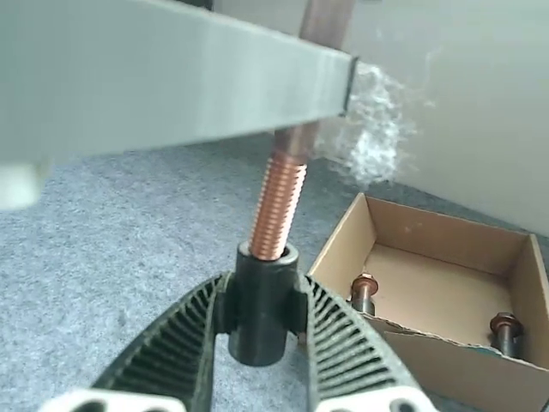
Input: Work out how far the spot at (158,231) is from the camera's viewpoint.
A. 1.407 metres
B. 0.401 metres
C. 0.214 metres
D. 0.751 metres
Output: B
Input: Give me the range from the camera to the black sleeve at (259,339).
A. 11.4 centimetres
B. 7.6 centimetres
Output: A
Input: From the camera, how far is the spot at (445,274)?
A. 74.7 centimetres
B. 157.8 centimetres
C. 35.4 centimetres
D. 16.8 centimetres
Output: C
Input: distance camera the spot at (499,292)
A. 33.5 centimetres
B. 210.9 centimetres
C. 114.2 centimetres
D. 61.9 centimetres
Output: A
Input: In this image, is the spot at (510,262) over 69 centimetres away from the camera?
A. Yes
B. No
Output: B
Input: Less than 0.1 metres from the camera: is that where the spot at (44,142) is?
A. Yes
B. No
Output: A
